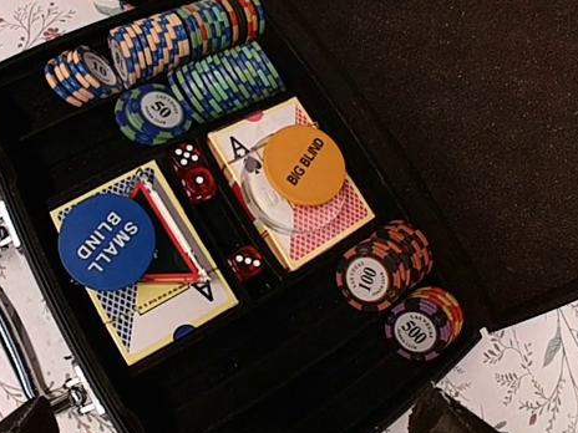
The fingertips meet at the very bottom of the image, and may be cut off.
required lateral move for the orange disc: right
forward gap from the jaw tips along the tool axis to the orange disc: 0.16 meters
